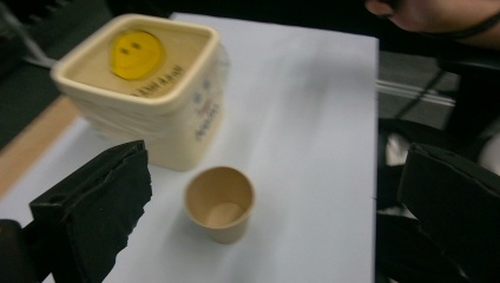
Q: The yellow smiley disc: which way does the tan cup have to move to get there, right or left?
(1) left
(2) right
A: 1
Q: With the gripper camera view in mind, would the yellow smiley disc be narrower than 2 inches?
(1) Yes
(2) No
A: 2
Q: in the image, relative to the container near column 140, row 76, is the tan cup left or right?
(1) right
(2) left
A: 1
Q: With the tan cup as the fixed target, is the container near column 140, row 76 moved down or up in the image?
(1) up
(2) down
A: 2
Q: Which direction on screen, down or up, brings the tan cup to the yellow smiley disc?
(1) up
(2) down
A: 1
